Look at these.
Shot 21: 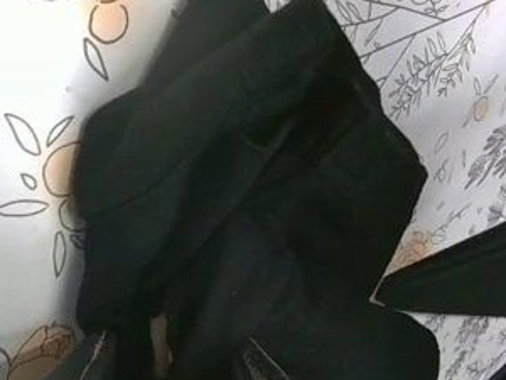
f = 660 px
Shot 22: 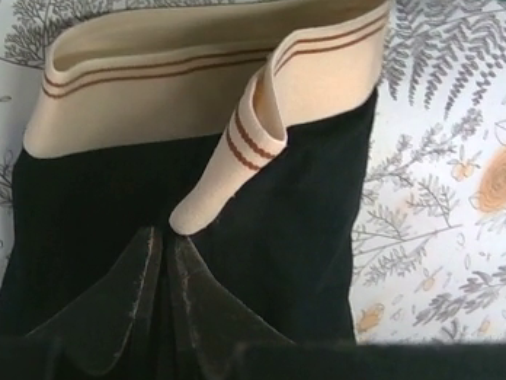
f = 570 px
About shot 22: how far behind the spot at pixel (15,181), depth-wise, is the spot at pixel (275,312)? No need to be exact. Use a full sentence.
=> How much farther the spot at pixel (275,312) is than the spot at pixel (15,181) from the camera: 79 millimeters.
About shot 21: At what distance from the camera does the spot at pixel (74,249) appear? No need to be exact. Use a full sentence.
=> Along the camera's viewing axis, the spot at pixel (74,249) is 137 millimeters out.
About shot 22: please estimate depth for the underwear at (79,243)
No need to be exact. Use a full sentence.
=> The underwear at (79,243) lies at roughly 204 millimeters from the camera.
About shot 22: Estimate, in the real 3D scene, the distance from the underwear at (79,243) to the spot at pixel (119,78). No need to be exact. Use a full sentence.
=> The Euclidean distance from the underwear at (79,243) to the spot at pixel (119,78) measures 63 millimeters.
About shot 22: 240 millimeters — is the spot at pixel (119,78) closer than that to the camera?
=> yes
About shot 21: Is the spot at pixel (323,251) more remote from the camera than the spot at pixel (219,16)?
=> yes
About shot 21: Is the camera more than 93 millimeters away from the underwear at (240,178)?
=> yes
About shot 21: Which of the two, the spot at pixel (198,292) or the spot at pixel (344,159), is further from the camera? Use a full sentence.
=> Of the pair the spot at pixel (198,292) and the spot at pixel (344,159), the one farther out is the spot at pixel (344,159).
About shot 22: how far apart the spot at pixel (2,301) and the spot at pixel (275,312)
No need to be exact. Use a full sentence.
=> Taking depth into account, the spot at pixel (2,301) and the spot at pixel (275,312) are 122 millimeters apart.
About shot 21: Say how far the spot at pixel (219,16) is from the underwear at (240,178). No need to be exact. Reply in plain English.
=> Straight-line distance, the spot at pixel (219,16) to the underwear at (240,178): 33 millimeters.
